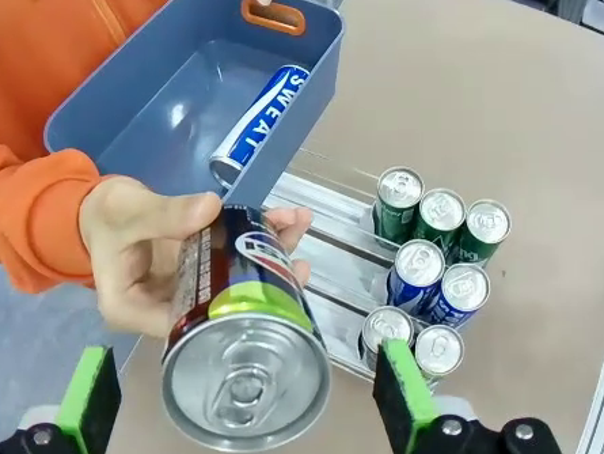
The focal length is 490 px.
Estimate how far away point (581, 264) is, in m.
0.573
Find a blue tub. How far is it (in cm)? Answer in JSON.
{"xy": [156, 108], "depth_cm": 53.6}
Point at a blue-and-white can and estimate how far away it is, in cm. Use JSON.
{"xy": [223, 165], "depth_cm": 43.6}
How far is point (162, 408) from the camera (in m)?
0.585
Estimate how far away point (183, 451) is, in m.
0.553
